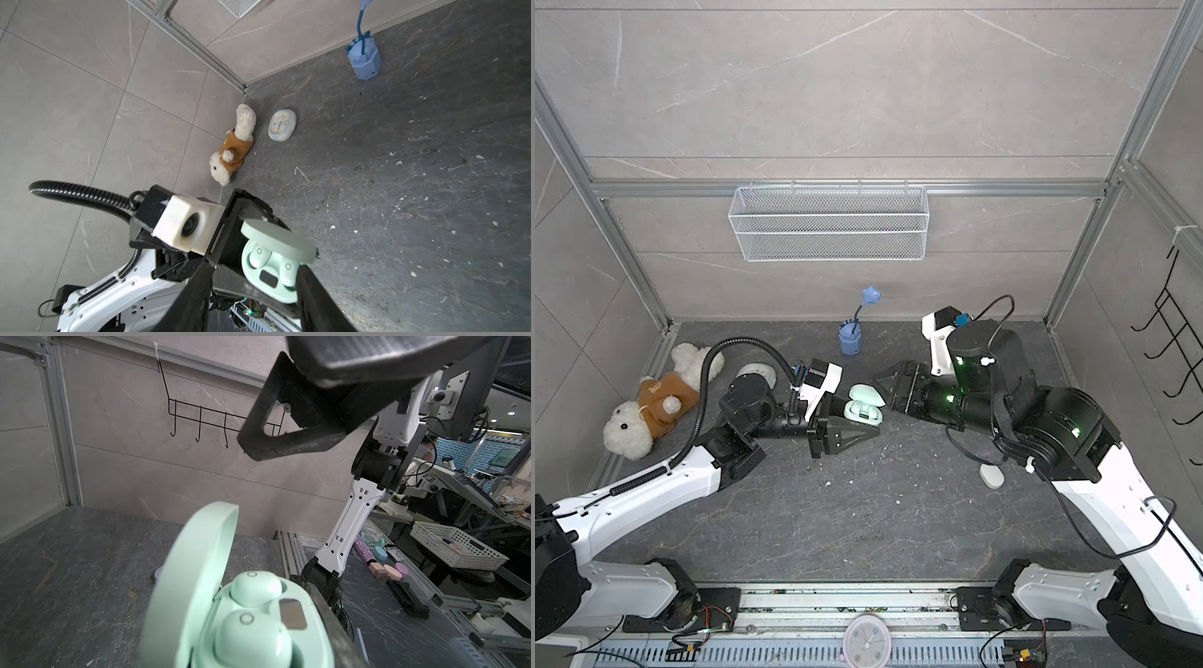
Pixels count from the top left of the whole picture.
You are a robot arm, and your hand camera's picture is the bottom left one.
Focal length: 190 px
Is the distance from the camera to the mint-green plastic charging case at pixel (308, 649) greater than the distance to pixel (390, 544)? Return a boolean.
false

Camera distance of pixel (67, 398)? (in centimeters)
53.8 cm

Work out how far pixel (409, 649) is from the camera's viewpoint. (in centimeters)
44.7 cm

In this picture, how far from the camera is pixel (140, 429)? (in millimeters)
586 mm

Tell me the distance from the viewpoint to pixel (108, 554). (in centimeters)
47.9 cm

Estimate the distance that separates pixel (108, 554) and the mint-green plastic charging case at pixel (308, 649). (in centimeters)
60.3 cm

